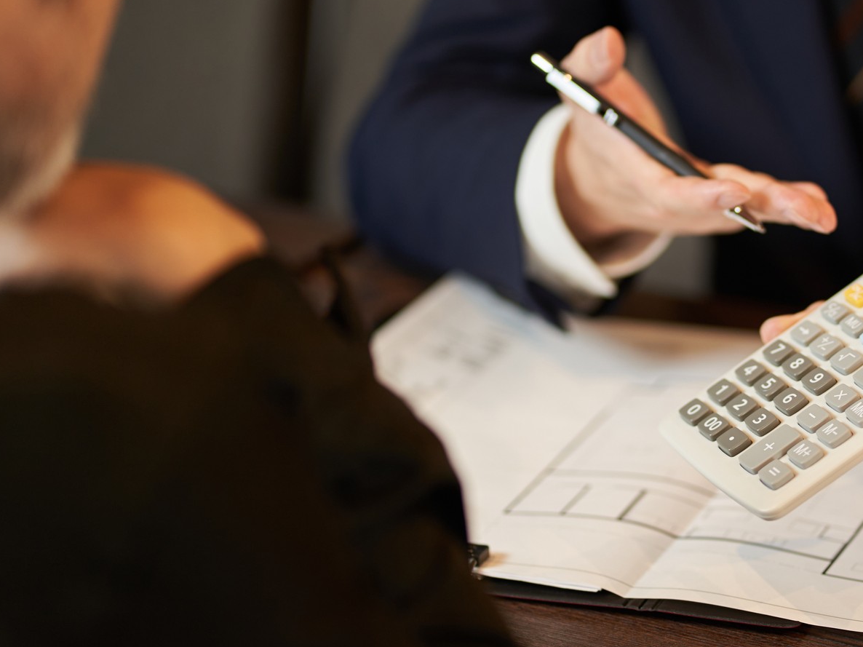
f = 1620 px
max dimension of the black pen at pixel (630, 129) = 134 mm
